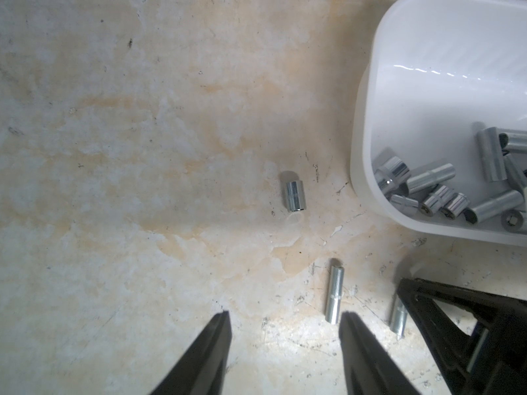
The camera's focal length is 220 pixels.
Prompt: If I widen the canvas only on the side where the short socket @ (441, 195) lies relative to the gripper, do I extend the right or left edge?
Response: right

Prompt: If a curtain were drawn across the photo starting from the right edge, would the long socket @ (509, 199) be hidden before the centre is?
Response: yes

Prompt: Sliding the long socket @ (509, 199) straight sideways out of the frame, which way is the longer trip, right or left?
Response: left

